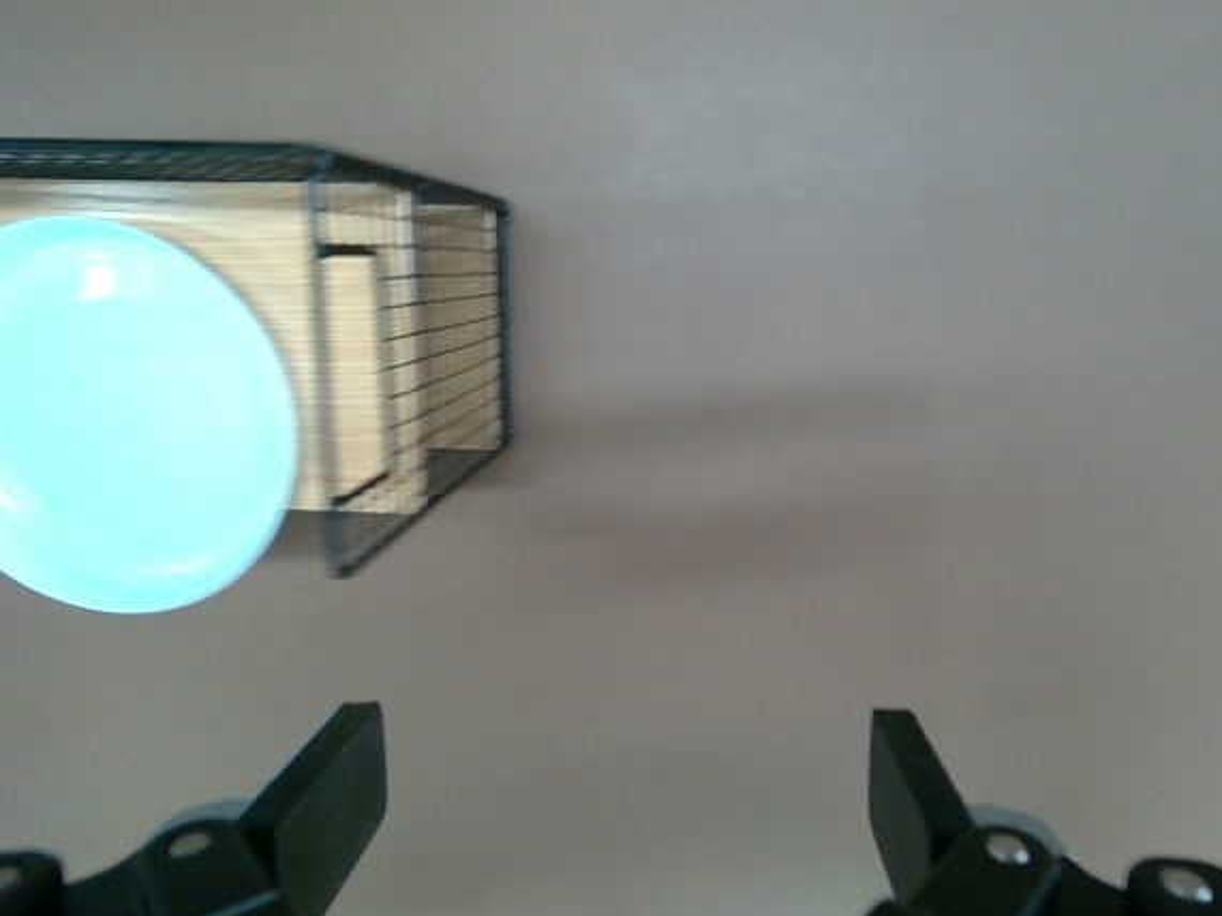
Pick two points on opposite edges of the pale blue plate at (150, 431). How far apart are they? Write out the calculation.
Real span: about 18.0 cm
Edge pixels: (149, 234), (149, 611)
Span in pixels = 611 - 234 = 377 px
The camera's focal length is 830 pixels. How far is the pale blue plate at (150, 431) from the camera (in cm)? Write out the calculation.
Depth = focal length * real span / span in pixels = 830 * 18.0 / 377 = 39.6 cm
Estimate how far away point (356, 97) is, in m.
0.513
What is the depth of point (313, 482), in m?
0.397
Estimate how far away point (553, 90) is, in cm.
50.6
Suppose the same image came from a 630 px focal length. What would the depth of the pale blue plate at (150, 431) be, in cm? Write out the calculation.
Depth = focal length * real span / span in pixels = 630 * 18.0 / 377 = 30.1 cm
